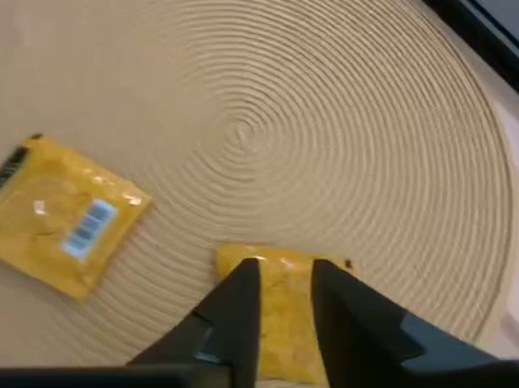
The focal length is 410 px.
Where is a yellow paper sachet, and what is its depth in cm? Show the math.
Pixel: (52, 214)
Edge pixels: (20, 269), (84, 157)
Span in pixels = √((84 - 20)² + (269 - 157)²) = 129 px
Real span ≈ 6.5 cm
Distance from the camera = focal length · real span / span in pixels = 410 · 6.5 / 129 = 20.7 cm
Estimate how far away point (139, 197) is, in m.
0.218
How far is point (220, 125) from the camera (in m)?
0.249
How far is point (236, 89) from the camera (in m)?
0.259
